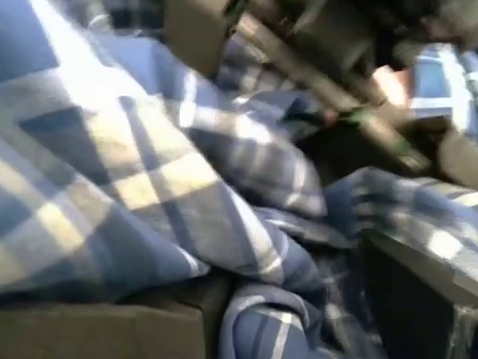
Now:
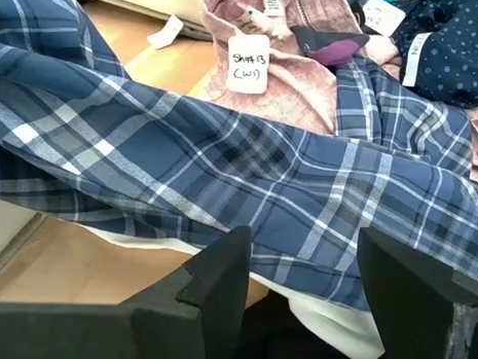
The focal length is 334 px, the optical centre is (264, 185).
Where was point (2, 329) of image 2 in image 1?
on the gripper
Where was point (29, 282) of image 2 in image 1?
out of view
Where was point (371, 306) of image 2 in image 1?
on the gripper
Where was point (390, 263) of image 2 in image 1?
on the gripper
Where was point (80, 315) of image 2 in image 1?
on the gripper
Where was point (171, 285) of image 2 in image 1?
on the gripper
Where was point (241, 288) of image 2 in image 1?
on the gripper
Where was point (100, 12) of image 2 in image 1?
out of view
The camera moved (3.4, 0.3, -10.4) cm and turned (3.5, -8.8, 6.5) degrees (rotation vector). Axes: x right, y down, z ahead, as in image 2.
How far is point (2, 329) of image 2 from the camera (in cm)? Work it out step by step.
Same point in image 1: it moves with the camera, so can't triangulate
Estimated depth ≈ 3.5 cm
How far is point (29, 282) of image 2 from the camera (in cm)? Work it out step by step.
Same point in image 1: out of view, so can't triangulate
Estimated depth ≈ 23.4 cm
